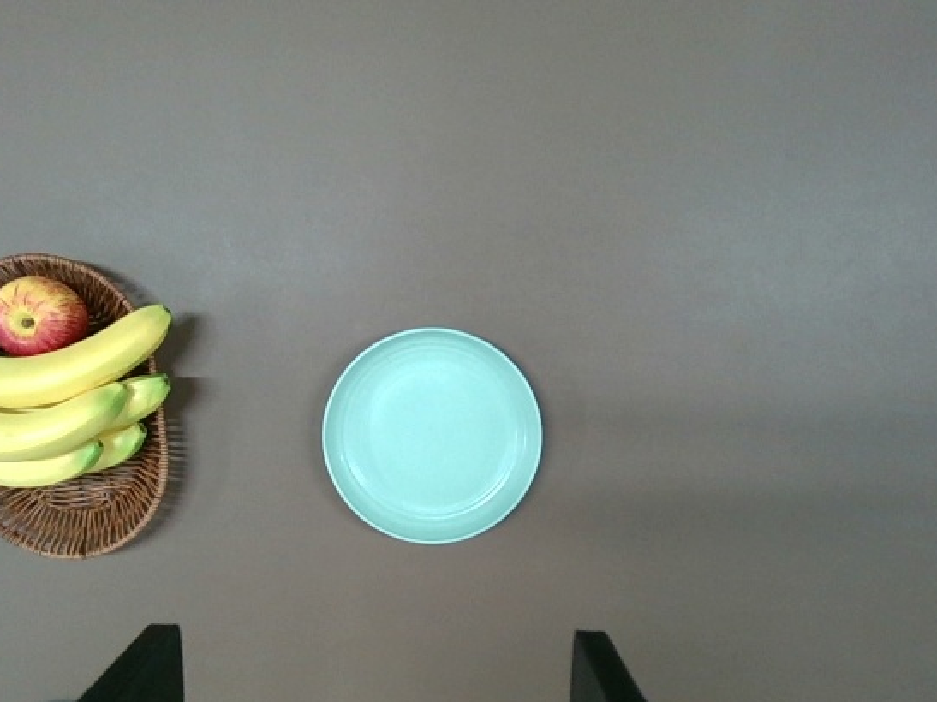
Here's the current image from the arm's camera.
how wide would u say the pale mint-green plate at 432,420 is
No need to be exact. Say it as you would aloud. Twenty centimetres
